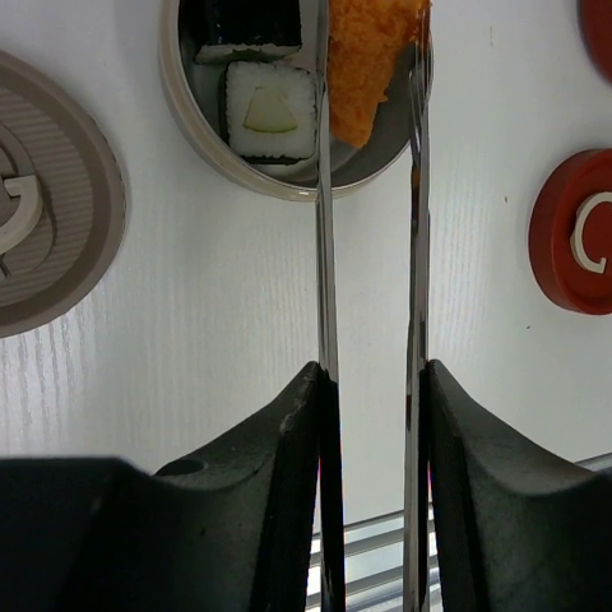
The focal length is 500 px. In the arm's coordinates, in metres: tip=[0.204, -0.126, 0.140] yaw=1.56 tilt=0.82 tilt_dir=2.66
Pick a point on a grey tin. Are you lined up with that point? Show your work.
Grey tin: at (185, 120)
Spot straight below the gripper: (265, 305)
Error right in the picture ≈ -0.039 m
Error up in the picture ≈ 0.084 m
Picture right, in the arm's axes = (cos(yaw), sin(yaw)) = (cos(1.56), sin(1.56)) = (0.011, 1.000)
Picture up, in the arm's axes = (-sin(yaw), cos(yaw)) = (-1.000, 0.011)
Move = error right * picture right + error up * picture up = -0.039 * (0.011, 1.000) + 0.084 * (-1.000, 0.011) = (-0.084, -0.038) m
Target = tip + move = (0.204, -0.126) + (-0.084, -0.038) = (0.120, -0.164) m
Distance to move = sqrt((-0.084)^2 + (-0.038)^2) = 0.092 m
Lined up (within 0.02 m)? 0.092 >= 0.02, so no
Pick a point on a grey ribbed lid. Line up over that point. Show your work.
Grey ribbed lid: at (13, 230)
Spot straight below the gripper: (265, 305)
Error right in the picture ≈ -0.102 m
Error up in the picture ≈ 0.042 m
Picture right, in the arm's axes = (cos(yaw), sin(yaw)) = (cos(1.56), sin(1.56)) = (0.011, 1.000)
Picture up, in the arm's axes = (-sin(yaw), cos(yaw)) = (-1.000, 0.011)
Move = error right * picture right + error up * picture up = -0.102 * (0.011, 1.000) + 0.042 * (-1.000, 0.011) = (-0.043, -0.102) m
Target = tip + move = (0.204, -0.126) + (-0.043, -0.102) = (0.161, -0.228) m
Distance to move = sqrt((-0.043)^2 + (-0.102)^2) = 0.111 m
Lined up already (within 0.02 m)? 0.111 >= 0.02, so no
